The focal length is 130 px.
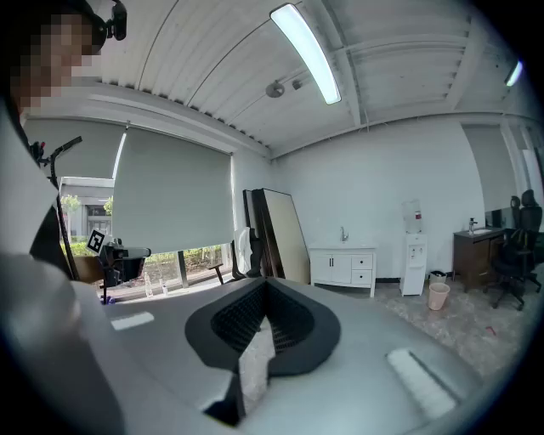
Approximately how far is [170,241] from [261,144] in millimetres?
2562

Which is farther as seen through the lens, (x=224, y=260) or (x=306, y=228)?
(x=306, y=228)

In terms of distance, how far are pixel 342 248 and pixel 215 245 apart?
6.524 ft

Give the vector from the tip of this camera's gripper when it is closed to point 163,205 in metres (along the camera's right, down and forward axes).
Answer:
(-1.410, -0.175, 1.343)

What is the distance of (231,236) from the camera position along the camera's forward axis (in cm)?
228.7

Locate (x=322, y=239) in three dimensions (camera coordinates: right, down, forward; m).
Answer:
(1.045, 0.484, 2.360)

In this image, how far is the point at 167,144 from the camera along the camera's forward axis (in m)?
1.480

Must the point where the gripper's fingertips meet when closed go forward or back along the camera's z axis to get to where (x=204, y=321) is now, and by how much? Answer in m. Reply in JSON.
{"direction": "back", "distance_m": 0.058}

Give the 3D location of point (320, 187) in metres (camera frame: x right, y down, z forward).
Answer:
(1.031, -0.533, 2.409)

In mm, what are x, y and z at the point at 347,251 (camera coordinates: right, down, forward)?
(1152, 542, 1678)

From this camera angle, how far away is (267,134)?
2.364m

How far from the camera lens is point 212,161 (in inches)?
81.72

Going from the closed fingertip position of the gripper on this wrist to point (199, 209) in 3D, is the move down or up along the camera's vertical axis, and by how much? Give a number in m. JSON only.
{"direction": "up", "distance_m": 0.128}

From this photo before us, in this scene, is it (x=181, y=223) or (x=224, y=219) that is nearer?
(x=181, y=223)

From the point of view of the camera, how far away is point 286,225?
2.288 m

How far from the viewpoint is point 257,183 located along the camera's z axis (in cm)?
259.4

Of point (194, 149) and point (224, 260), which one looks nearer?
point (194, 149)

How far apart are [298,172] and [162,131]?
2618mm

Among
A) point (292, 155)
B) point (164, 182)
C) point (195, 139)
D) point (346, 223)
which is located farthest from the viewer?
point (292, 155)

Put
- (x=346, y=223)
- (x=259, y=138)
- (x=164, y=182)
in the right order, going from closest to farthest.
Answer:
(x=164, y=182), (x=346, y=223), (x=259, y=138)

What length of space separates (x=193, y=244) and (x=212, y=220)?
0.486 metres

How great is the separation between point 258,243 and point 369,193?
2.014 m

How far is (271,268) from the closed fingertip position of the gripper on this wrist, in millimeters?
2045

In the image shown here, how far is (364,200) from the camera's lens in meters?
1.915

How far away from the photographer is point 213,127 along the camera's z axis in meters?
1.776

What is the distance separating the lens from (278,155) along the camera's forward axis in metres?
2.859

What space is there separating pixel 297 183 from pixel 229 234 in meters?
1.748
